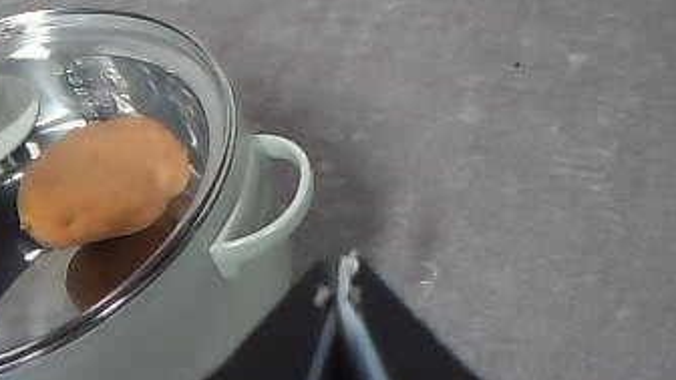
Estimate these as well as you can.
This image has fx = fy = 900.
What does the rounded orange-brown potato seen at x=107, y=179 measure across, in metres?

about 0.060 metres

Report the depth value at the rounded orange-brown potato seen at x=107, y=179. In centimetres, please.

about 46.5 centimetres

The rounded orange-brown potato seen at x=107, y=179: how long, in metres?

about 0.088 metres

